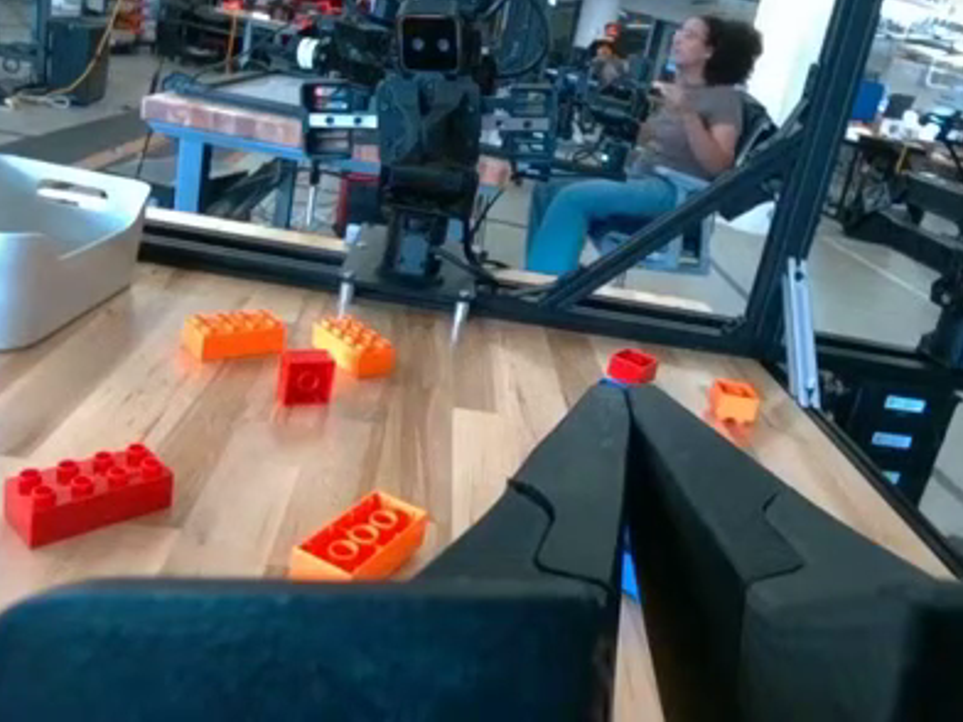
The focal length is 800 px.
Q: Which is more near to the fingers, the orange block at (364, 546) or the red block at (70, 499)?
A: The orange block
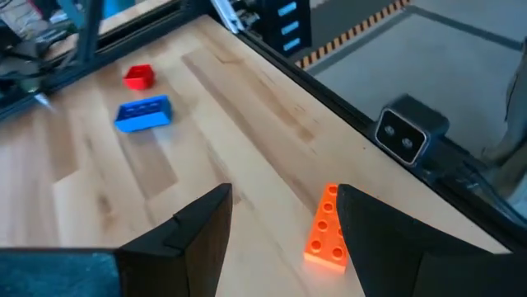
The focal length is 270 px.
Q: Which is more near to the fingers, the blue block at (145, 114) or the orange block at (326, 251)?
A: The orange block
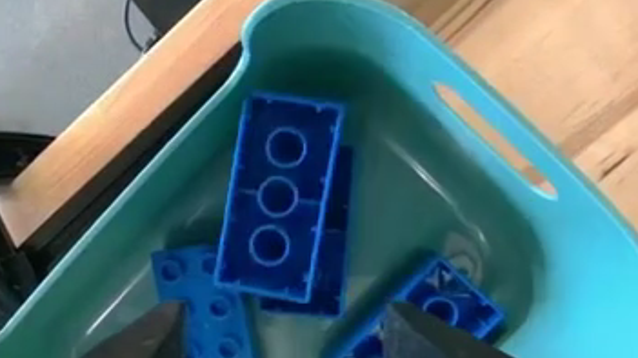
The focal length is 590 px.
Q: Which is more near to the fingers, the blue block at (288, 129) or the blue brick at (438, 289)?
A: The blue block
